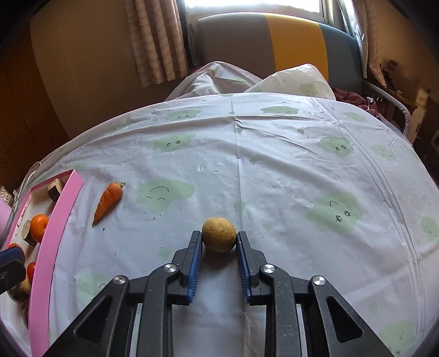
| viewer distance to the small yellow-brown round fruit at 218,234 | 11 centimetres |
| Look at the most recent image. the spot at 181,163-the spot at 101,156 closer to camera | The spot at 181,163 |
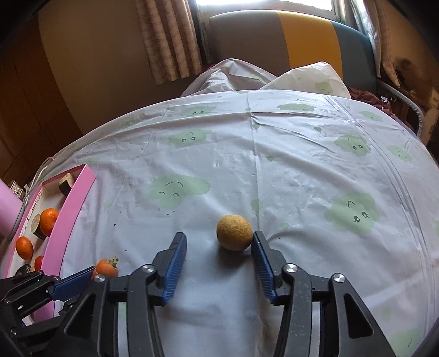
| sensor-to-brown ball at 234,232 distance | 10 centimetres |
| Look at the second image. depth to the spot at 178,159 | 20 centimetres |
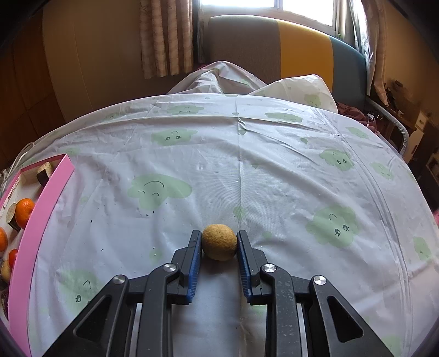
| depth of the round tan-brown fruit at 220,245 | 10 centimetres |
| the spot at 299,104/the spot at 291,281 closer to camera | The spot at 291,281 |
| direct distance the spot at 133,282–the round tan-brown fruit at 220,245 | 6 centimetres |
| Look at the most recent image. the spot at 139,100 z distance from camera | 31 centimetres |
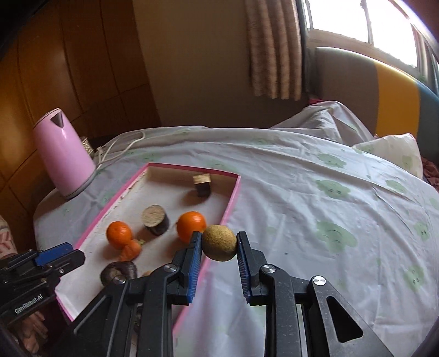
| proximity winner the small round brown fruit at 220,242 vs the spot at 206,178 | The small round brown fruit at 220,242 |
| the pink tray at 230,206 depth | 22 centimetres |
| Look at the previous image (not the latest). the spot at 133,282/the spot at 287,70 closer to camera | The spot at 133,282 |
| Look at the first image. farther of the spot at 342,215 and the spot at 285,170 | The spot at 285,170 |
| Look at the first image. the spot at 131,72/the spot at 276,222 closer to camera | The spot at 276,222 |
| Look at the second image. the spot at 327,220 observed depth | 12 centimetres |
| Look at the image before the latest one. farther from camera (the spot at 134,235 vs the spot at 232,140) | The spot at 232,140 |
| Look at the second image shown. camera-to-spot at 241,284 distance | 10 centimetres |
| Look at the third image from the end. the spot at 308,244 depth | 11 centimetres |
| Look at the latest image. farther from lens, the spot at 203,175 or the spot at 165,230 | The spot at 203,175 |
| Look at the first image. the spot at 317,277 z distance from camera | 7 centimetres |
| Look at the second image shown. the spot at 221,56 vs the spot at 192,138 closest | The spot at 192,138 |
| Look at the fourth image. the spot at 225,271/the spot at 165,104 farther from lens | The spot at 165,104 |
